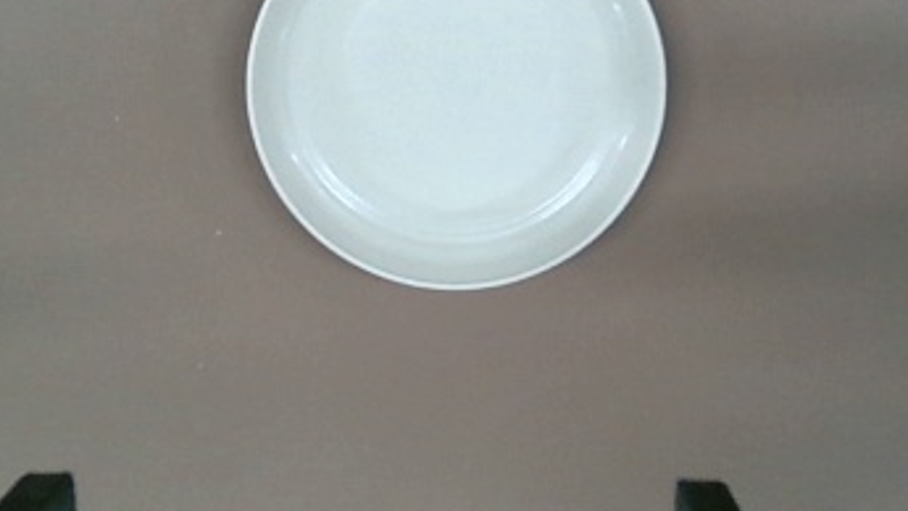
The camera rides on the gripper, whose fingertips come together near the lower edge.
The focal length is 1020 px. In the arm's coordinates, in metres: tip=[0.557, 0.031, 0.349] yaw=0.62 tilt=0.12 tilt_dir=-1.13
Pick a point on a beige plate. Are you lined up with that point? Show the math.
Beige plate: at (459, 85)
Spot straight below the gripper: (437, 91)
Gap right in the picture ~ 0.011 m
Gap up in the picture ~ 0.003 m
Picture right, in the arm's axes = (cos(yaw), sin(yaw)) = (cos(0.62), sin(0.62)) = (0.814, 0.581)
Picture up, in the arm's axes = (-sin(yaw), cos(yaw)) = (-0.581, 0.814)
Move = gap right * picture right + gap up * picture up = 0.011 * (0.814, 0.581) + 0.003 * (-0.581, 0.814) = (0.007, 0.009) m
Target = tip + move = (0.557, 0.031) + (0.007, 0.009) = (0.564, 0.040) m
Length of the move = sqrt(0.007**2 + 0.009**2) = 0.011 m
Lined up (within 0.02 m)? 0.011 < 0.02, so yes
